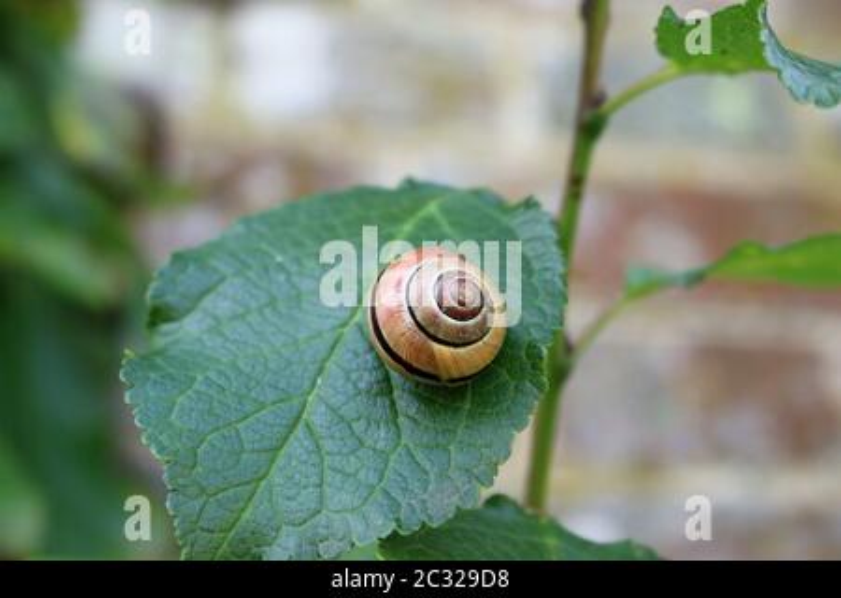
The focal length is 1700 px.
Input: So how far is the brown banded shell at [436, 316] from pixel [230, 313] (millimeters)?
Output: About 34 millimeters apart.
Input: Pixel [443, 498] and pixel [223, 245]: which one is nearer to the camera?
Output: Pixel [443, 498], I think.
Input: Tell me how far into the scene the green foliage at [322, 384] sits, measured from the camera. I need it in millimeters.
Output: Somewhere near 262 millimeters.
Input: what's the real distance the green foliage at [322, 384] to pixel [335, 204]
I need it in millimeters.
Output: Estimated: 46 millimeters.
